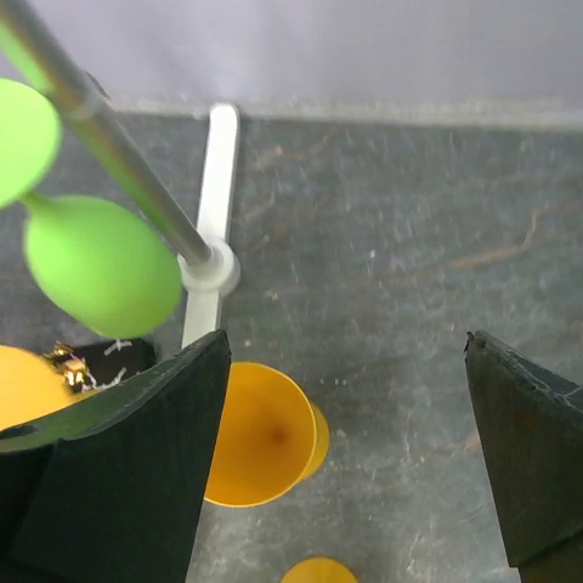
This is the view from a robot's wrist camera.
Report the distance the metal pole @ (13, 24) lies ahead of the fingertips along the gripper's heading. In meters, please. 0.119 meters
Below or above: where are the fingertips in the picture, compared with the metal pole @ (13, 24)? below
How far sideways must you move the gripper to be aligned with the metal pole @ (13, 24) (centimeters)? 13.2 centimeters left
